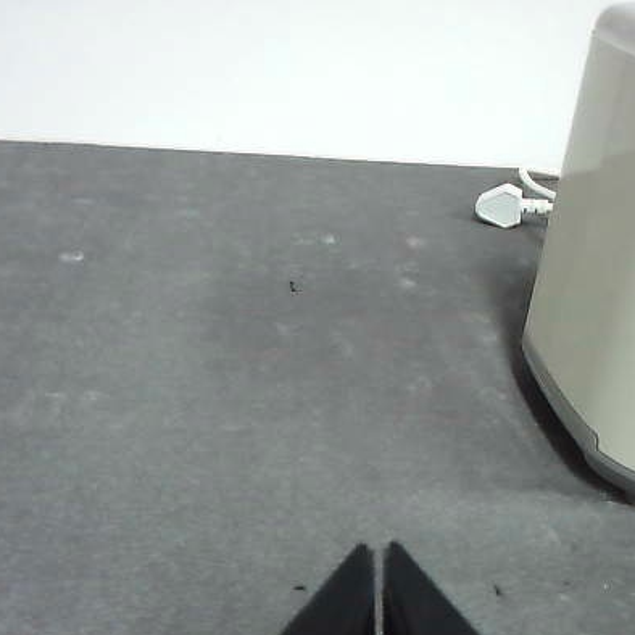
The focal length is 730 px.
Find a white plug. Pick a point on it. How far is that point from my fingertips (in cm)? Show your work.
Where the fingertips would meet: pixel (385, 563), depth ≈ 12.3 cm
White plug: pixel (502, 205), depth ≈ 60.2 cm
Ahead = object depth - fingertip depth = 60.2 - 12.3 = 47.9 cm
Right of the fingertips ≈ 10.0 cm
Down from the fingertips ≈ -17.9 cm
Straight-line distance = sqrt(ahead^2 + right^2 + down^2) = sqrt(47.9^2 + 10.0^2 + (-17.9)^2) = 52.1 cm
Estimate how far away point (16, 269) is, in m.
0.460
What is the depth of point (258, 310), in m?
0.446
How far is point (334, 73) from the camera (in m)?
0.677
